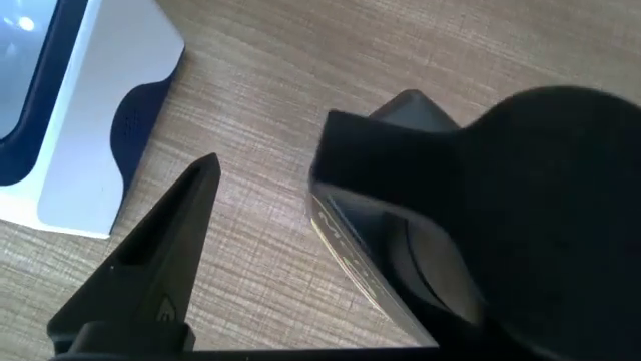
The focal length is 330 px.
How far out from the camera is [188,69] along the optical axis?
0.577ft

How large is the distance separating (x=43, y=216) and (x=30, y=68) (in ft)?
0.170

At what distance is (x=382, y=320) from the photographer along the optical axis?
0.160m

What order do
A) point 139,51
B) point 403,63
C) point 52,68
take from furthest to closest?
1. point 403,63
2. point 139,51
3. point 52,68

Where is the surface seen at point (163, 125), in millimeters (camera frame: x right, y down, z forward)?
(-81, -28, 169)

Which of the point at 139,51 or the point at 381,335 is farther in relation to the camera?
the point at 381,335

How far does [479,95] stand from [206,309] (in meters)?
0.188

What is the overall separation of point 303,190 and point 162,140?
0.255 feet

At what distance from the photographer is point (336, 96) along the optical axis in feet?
0.598

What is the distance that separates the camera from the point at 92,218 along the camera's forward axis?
0.133 metres

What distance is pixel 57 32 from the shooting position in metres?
0.108

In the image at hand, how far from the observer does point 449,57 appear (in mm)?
191

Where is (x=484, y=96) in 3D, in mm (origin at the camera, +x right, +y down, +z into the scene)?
(97, -48, 188)

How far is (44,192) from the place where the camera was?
10.7cm

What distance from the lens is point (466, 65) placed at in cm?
19.1

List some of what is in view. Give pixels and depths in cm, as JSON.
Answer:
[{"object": "scanner", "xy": [70, 119], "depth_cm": 10.9}]

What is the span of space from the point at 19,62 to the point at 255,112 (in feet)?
0.313

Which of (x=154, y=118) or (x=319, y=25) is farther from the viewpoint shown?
(x=319, y=25)
